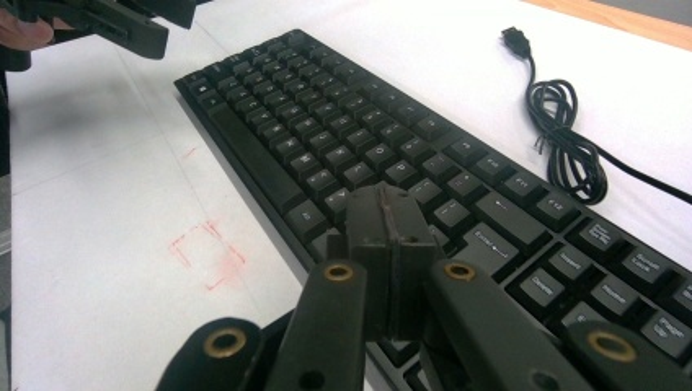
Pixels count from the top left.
Operator: how far away is point x=642, y=178 from the camera in this shot
Use millimetres.
Robot: 162 mm
Operator: In this picture, how far from the camera is point x=190, y=103, in millimetres?
Robot: 278 mm
Operator: I need to know if point x=407, y=134 is closer than 400 mm to the camera. Return a boolean.
Robot: true
